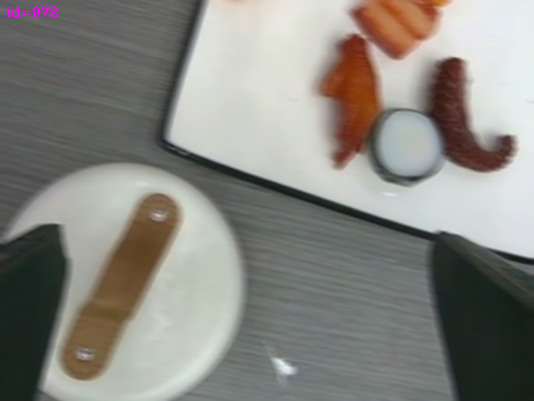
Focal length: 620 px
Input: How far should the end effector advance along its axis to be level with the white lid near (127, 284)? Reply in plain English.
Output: The along-axis distance from the fingertips to the white lid near (127, 284) works out to 3.8 centimeters.
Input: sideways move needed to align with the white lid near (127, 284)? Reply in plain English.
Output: I need to move sideways to line up with the white lid near (127, 284), and the move is 4.8 centimeters left.
